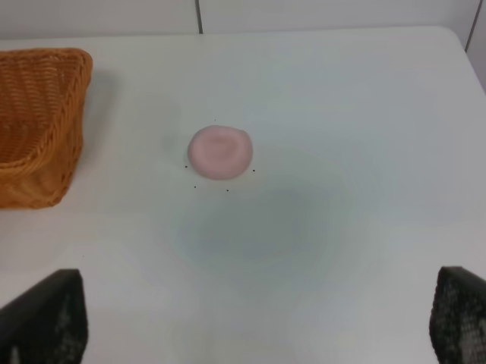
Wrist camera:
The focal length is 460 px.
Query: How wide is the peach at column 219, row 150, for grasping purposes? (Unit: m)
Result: 0.070 meters
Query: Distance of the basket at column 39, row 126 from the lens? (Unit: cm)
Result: 55.6 centimeters
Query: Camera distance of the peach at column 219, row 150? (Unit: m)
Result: 0.493 meters
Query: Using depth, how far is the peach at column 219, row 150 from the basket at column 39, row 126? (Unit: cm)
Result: 22.9 centimeters
